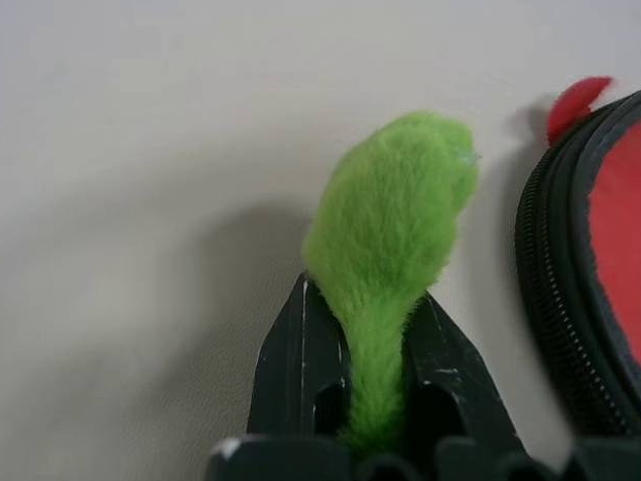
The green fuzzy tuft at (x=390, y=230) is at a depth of 67 mm.
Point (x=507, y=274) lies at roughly 124 mm from the camera.
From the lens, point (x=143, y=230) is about 112 mm away.
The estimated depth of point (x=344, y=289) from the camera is 69 mm.
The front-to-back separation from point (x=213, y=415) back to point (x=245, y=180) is 32 mm.
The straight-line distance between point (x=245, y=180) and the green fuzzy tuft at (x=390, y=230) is 69 mm.
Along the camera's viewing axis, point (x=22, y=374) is 90 mm out.
